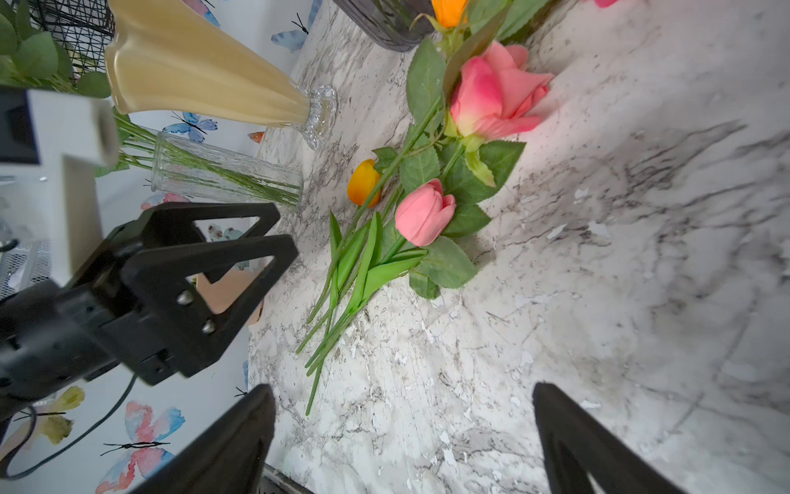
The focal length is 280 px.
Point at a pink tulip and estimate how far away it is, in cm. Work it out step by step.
Position in the image: (424, 215)
Endpoints: (403, 235), (442, 196)
Size in pixels = sqrt((442 - 403)**2 + (235 - 196)**2) = 55 px
Actual size ~ 3.8 cm
Depth = focal length * actual size / size in pixels = 280 * 3.8 / 55 = 19.3 cm
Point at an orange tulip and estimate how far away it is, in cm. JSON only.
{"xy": [366, 177], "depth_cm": 27.5}
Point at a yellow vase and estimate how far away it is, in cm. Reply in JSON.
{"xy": [177, 66], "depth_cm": 27.9}
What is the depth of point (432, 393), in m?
0.221
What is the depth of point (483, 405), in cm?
18.7
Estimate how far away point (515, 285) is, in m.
0.177
